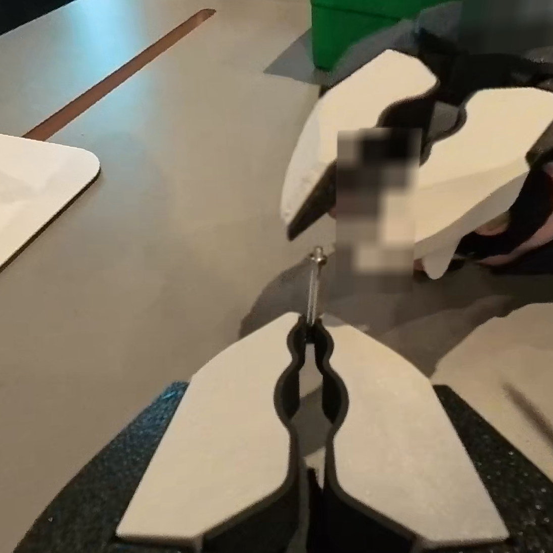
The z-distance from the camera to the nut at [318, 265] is 141 mm.
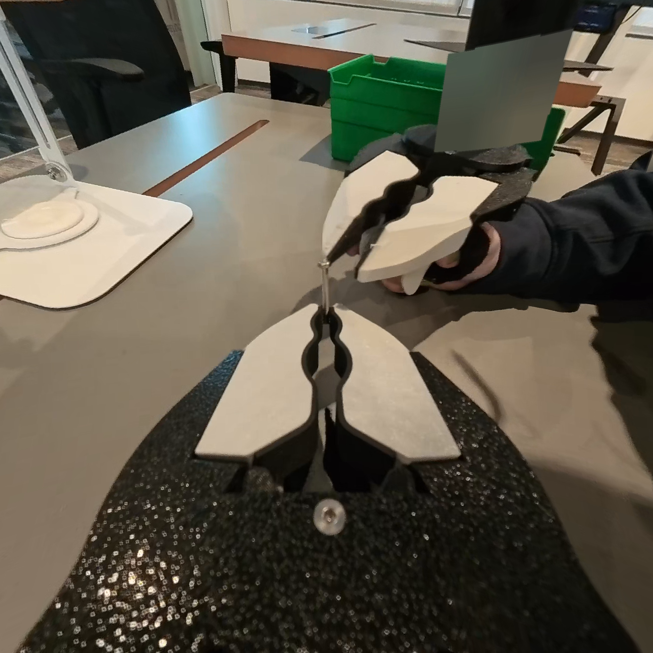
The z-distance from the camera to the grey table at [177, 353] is 191 mm.
